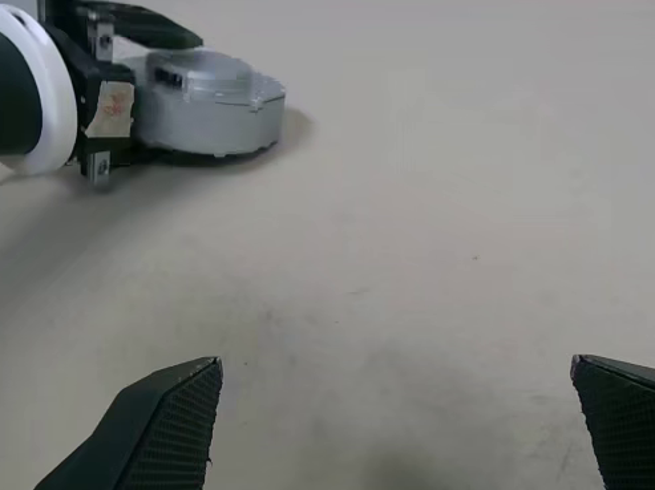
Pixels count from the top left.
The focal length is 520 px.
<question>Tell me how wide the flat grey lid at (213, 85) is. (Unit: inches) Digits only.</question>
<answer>2.8</answer>
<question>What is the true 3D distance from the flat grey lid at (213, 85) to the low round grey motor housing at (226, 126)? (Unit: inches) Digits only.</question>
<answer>0.8</answer>
